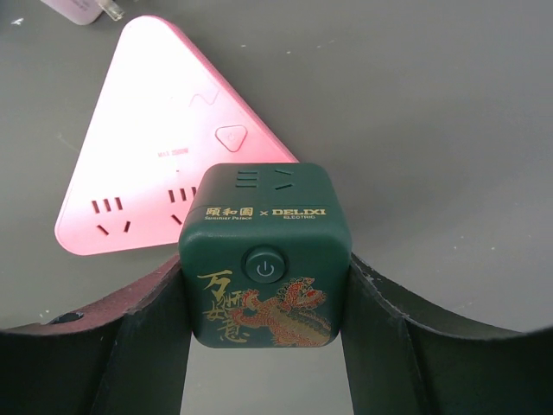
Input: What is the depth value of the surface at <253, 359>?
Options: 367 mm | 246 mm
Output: 246 mm
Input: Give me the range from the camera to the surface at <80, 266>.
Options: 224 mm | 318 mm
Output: 224 mm
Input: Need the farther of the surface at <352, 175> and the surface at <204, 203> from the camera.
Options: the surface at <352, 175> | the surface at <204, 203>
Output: the surface at <352, 175>
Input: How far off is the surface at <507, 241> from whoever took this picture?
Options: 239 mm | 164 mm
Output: 239 mm
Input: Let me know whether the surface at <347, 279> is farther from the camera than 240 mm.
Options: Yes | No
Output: No
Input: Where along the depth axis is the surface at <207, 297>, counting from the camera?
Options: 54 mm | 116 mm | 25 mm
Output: 116 mm
